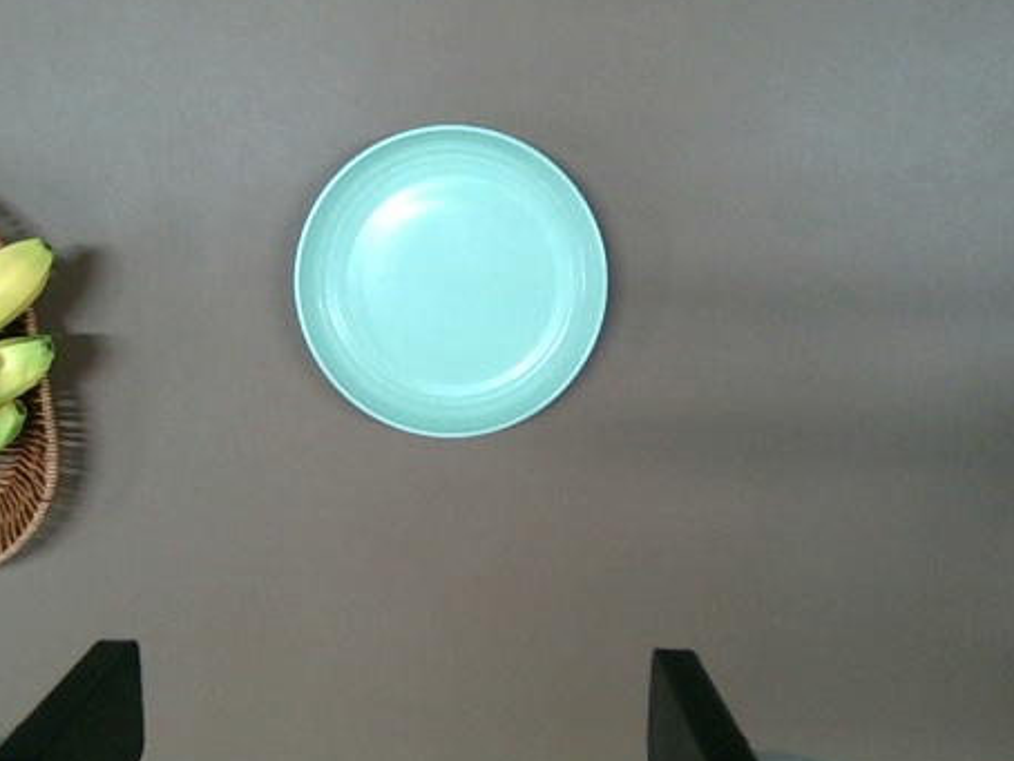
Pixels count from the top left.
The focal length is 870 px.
the mint-green plate width (meters): 0.198
estimated depth of the mint-green plate (meters): 0.567
